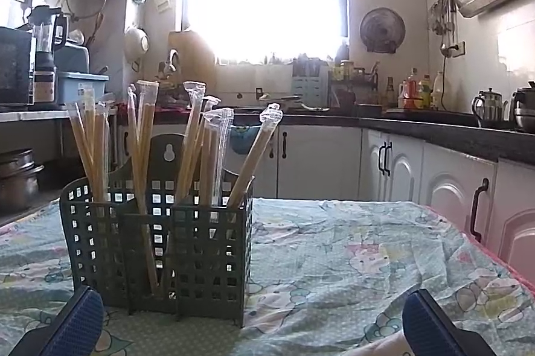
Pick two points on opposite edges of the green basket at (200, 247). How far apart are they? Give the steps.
True size ~ 17.5 cm
Edges: (145, 309), (166, 134)
Size in pixels = sqrt((166 - 145)**2 + (309 - 134)**2) = 176 px
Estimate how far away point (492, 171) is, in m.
0.57
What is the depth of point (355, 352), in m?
0.27
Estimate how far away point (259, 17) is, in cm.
228.1
